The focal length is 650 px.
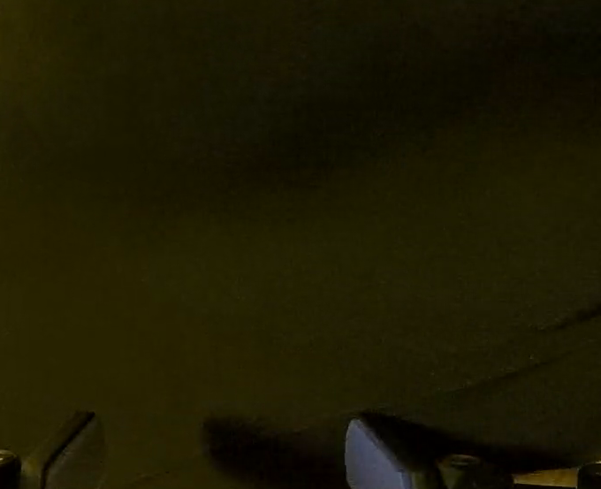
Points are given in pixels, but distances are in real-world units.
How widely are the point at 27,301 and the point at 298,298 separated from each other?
0.369ft

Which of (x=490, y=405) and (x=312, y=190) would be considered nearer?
(x=490, y=405)

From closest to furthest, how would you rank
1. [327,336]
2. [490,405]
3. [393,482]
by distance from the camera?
[393,482] → [490,405] → [327,336]

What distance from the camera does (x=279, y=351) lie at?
17.5 centimetres

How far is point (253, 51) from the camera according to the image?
176mm

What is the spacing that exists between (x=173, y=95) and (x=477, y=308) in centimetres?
10.7

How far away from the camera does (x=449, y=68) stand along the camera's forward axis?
15.0 centimetres

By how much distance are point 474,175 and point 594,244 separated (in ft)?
0.11

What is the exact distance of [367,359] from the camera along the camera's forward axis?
156 mm

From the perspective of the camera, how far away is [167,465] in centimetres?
19.2

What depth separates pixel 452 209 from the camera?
15.0 cm

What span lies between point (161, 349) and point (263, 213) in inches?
2.14

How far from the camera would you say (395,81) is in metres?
0.16

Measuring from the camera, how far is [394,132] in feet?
0.52

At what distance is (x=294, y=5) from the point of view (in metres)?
0.17

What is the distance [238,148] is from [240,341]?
5.3 centimetres

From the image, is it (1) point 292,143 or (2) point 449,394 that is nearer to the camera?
(2) point 449,394

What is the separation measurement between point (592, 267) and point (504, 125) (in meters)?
0.04

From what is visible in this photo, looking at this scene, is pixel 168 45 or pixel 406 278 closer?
pixel 406 278

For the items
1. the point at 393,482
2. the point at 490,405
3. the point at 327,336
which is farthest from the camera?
the point at 327,336

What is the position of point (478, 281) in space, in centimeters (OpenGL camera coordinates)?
(4.1, -0.8, -14.6)

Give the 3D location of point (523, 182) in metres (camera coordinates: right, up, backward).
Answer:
(0.050, 0.014, -0.142)

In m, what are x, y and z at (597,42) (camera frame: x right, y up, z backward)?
(0.067, 0.045, -0.132)
